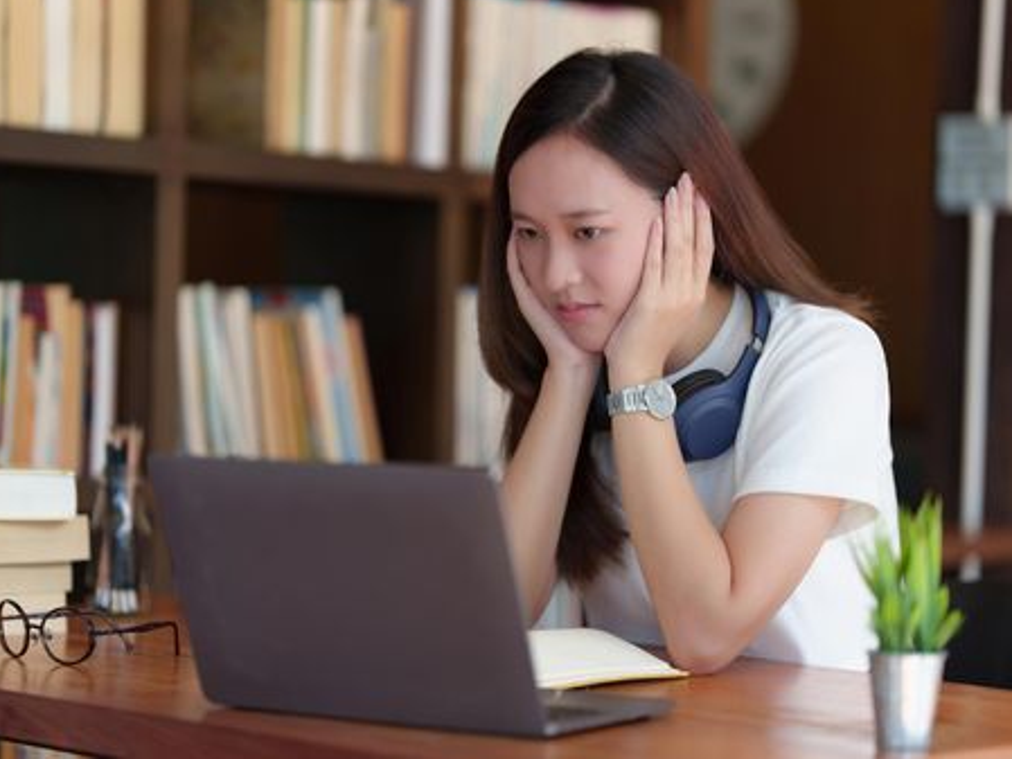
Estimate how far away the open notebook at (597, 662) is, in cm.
337.9
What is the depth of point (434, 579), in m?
2.890
